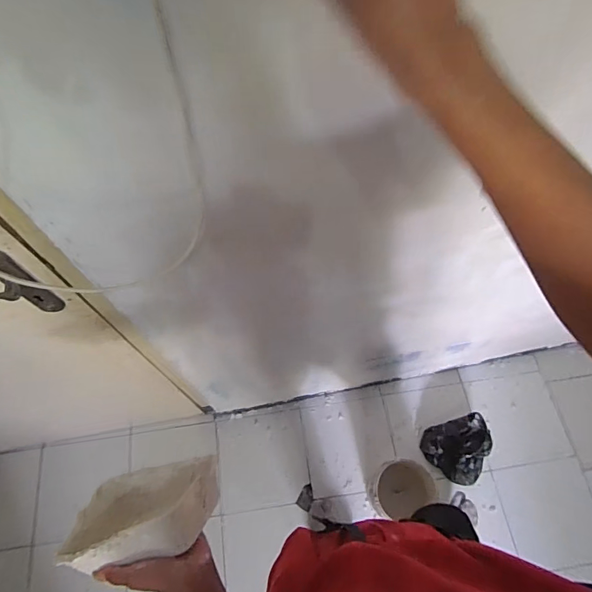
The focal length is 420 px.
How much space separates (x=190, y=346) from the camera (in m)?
0.89

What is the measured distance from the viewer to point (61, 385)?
1377mm

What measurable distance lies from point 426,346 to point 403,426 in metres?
0.38

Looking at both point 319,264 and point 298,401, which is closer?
point 319,264

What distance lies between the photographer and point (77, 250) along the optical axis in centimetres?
53.8

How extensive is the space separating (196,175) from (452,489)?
51.70 inches

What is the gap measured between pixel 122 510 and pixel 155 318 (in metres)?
0.31

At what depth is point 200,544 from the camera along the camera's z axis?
47.6 centimetres

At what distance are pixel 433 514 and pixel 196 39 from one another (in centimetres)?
101.4

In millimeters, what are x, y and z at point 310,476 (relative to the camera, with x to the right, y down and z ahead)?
(48, 613, 1415)

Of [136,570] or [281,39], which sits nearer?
[281,39]

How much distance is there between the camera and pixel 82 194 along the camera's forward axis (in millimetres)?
463

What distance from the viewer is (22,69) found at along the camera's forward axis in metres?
0.33

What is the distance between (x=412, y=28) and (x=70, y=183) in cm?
37.2

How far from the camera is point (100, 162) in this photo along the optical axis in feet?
1.41

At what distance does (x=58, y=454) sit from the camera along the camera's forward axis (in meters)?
1.47

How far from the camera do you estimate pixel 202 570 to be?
0.47m

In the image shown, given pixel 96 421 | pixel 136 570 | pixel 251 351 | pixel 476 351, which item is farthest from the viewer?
pixel 96 421

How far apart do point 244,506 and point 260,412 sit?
0.31 meters

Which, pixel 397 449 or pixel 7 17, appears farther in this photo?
pixel 397 449

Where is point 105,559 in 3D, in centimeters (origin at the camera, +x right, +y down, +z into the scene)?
(-21.9, 30.3, 47.9)

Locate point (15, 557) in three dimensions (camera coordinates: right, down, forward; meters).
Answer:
(-0.897, 0.839, 1.338)

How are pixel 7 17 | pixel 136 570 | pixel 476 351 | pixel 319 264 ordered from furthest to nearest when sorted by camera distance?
pixel 476 351, pixel 319 264, pixel 136 570, pixel 7 17
